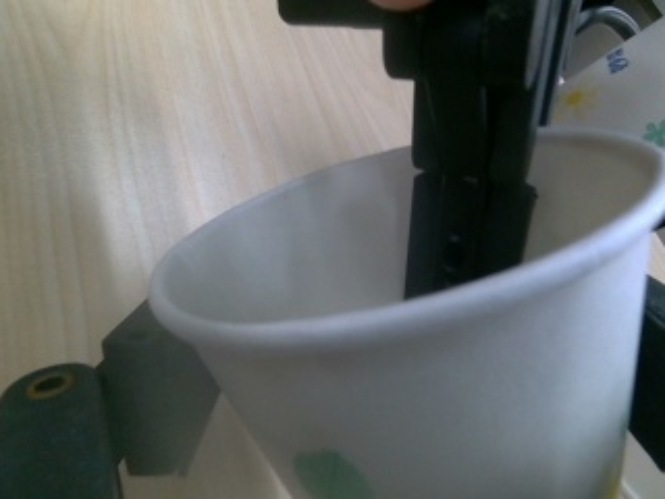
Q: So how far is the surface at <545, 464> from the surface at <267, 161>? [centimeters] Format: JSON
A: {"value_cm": 18.4}
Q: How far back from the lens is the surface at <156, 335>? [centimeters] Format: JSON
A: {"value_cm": 7.1}
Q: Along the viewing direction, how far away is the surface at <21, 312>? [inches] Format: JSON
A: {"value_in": 5.5}
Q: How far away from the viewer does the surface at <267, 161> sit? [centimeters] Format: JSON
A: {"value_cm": 21.7}
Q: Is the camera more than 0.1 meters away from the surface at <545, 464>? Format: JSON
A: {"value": false}
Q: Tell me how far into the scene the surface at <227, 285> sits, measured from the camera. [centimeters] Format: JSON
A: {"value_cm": 9.3}
